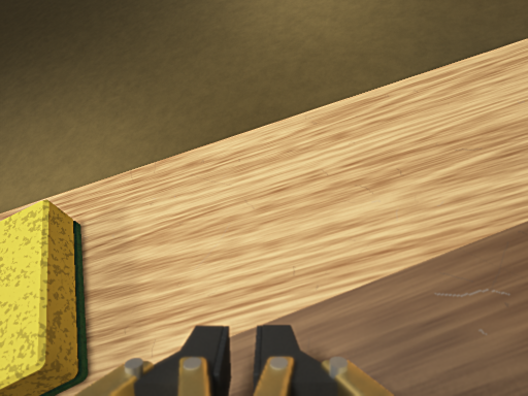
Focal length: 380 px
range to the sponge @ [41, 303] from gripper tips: 104 millimeters
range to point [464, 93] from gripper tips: 177 millimeters
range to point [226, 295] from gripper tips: 57 millimeters
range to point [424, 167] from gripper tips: 125 millimeters
